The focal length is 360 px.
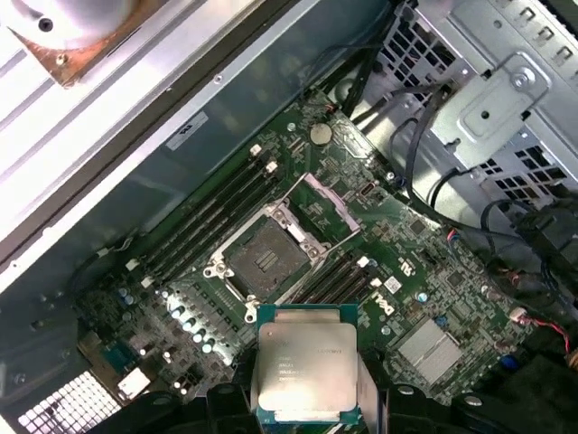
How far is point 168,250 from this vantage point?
1.062 ft

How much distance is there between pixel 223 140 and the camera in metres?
0.28

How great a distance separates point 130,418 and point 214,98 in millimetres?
145

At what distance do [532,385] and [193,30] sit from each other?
17.04 inches

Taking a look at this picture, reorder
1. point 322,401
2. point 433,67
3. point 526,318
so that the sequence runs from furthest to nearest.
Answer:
point 526,318
point 433,67
point 322,401

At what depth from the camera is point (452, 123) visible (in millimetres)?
248

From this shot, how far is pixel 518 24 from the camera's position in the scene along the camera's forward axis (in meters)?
0.25

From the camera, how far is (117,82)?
13.76 inches

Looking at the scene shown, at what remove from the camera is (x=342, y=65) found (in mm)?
348

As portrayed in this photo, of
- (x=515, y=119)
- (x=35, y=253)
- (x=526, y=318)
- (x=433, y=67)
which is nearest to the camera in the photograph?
(x=35, y=253)

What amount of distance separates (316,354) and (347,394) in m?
0.02

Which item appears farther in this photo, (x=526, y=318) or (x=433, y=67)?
(x=526, y=318)

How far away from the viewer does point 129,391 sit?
294mm

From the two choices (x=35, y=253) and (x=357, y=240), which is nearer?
(x=35, y=253)

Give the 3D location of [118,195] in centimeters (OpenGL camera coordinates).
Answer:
(-10.2, 1.6, -21.6)

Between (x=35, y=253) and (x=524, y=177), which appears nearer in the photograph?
(x=35, y=253)

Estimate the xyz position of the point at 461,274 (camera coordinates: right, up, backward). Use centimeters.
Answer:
(15.9, -4.8, -32.8)

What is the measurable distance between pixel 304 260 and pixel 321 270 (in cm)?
1.8

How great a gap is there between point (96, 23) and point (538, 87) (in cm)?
37.5

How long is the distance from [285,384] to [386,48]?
291 millimetres

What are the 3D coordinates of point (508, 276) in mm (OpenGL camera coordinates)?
(199, -49, -320)

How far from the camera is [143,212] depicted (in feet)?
0.94

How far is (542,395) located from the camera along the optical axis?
0.27 metres
